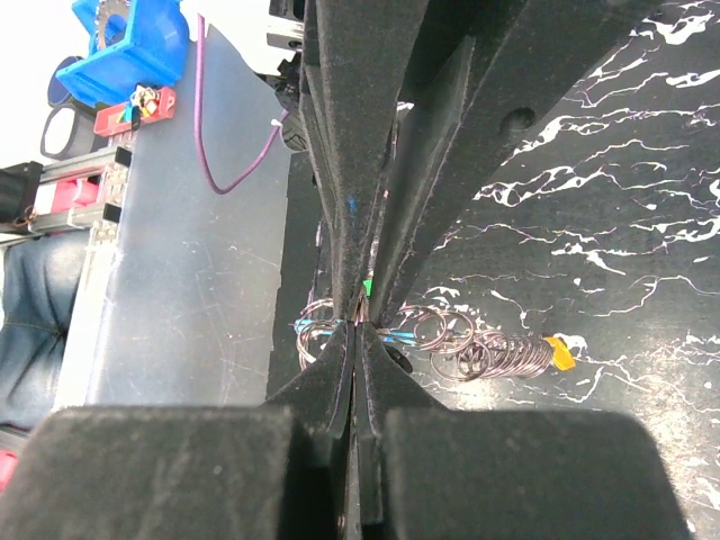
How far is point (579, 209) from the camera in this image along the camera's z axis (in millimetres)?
419

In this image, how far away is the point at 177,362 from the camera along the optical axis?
63.9 cm

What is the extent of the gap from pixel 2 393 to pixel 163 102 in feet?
2.013

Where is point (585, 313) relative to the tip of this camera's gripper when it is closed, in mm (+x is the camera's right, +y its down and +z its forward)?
(206, 16, 250)

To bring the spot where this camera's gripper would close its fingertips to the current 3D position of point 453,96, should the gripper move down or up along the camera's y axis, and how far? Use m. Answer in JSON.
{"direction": "up", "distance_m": 0.060}

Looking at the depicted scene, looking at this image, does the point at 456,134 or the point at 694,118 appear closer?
the point at 456,134

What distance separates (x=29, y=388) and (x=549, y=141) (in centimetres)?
93.9

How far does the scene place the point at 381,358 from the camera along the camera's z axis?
108 mm

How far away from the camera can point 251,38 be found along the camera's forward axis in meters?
0.414

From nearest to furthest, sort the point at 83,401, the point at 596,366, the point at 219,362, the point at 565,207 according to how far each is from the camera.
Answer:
the point at 596,366 → the point at 565,207 → the point at 219,362 → the point at 83,401

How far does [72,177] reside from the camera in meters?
0.869

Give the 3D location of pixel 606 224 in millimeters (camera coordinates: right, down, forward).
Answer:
(228, -46, 405)

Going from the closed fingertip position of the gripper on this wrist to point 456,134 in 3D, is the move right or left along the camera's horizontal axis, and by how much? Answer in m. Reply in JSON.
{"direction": "right", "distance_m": 0.023}

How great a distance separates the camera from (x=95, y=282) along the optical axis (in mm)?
783

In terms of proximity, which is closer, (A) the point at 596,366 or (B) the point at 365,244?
(B) the point at 365,244

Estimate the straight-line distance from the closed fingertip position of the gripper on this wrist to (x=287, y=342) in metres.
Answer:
0.417

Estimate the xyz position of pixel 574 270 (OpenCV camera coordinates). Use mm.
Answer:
(200, -4, 411)

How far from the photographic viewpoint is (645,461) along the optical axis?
0.031m

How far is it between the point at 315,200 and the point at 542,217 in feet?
0.920

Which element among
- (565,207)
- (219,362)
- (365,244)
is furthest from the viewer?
(219,362)

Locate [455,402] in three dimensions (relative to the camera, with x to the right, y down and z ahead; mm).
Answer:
(94, 127, 438)

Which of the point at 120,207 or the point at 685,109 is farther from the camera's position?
the point at 120,207

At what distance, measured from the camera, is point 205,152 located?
2.323ft

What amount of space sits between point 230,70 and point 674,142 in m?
0.634

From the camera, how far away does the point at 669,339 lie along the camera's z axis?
0.365 m

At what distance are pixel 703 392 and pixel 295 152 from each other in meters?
0.522

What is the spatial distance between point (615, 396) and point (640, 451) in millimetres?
407
